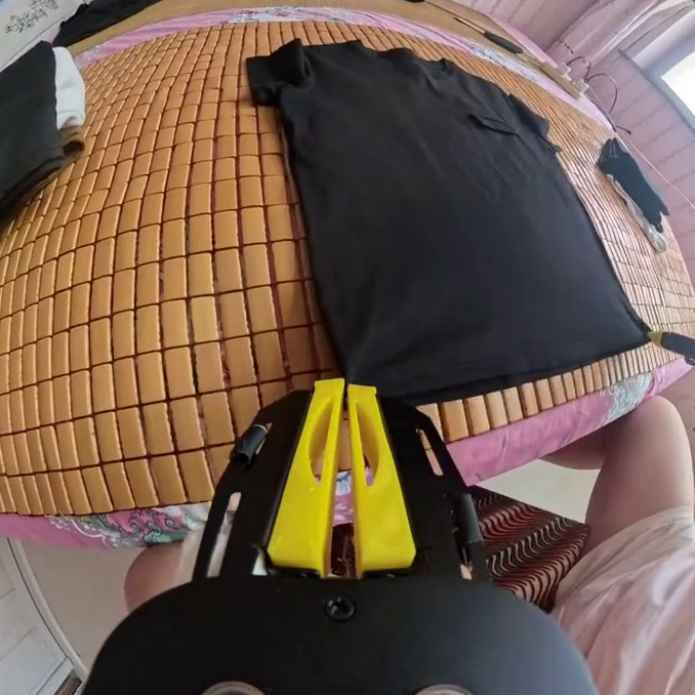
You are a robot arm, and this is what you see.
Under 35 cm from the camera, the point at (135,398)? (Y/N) Y
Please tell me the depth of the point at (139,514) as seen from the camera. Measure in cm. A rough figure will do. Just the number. 21
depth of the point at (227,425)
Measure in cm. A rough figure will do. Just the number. 25
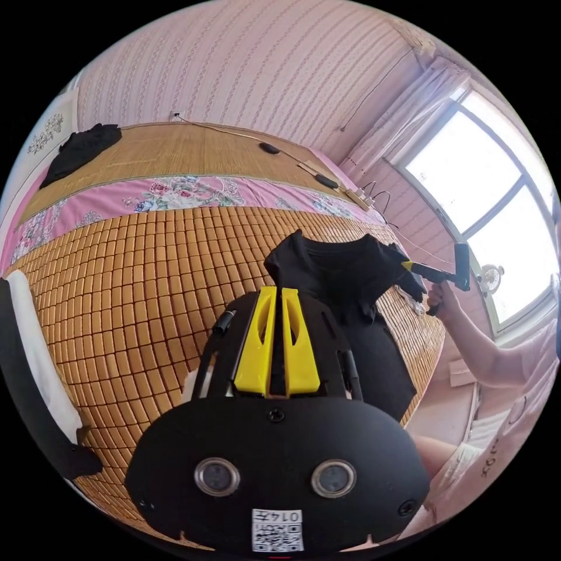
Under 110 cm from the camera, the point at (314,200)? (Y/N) Y
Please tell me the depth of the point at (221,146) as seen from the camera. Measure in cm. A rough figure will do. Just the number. 75
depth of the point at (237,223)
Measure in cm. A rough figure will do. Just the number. 50
